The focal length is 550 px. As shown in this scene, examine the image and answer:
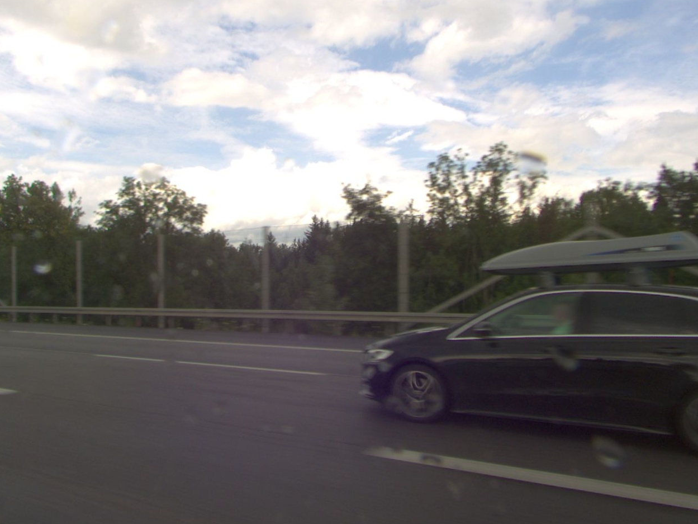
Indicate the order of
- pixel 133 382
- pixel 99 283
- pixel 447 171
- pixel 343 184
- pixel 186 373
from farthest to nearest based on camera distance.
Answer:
pixel 447 171 → pixel 99 283 → pixel 343 184 → pixel 186 373 → pixel 133 382

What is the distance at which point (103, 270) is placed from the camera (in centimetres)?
5304

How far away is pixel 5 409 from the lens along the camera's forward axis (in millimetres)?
6440

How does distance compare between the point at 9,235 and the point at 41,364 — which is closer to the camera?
the point at 41,364

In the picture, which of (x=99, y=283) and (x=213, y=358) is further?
(x=99, y=283)

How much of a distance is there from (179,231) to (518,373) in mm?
51245

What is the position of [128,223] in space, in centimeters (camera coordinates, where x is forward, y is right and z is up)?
(5420, -2259, 384)

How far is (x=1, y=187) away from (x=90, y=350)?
6587 centimetres

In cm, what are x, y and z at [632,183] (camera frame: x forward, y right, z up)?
(4870, 2311, 616)

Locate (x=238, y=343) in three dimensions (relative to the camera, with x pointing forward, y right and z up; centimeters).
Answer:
(1572, -324, -228)

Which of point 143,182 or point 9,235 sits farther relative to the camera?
point 9,235

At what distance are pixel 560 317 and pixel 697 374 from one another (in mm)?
1217

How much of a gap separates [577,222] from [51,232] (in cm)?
6163

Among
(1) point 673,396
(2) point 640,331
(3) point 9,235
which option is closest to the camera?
(1) point 673,396

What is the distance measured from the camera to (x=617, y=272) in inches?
247

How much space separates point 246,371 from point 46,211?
6884 cm

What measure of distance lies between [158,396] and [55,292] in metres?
69.4

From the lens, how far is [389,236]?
143 feet

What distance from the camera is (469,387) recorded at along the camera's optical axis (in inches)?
236

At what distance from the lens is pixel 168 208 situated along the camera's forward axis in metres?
52.8

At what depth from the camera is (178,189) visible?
59.2 meters

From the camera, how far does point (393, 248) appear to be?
1677 inches

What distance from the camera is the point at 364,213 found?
46.2 m
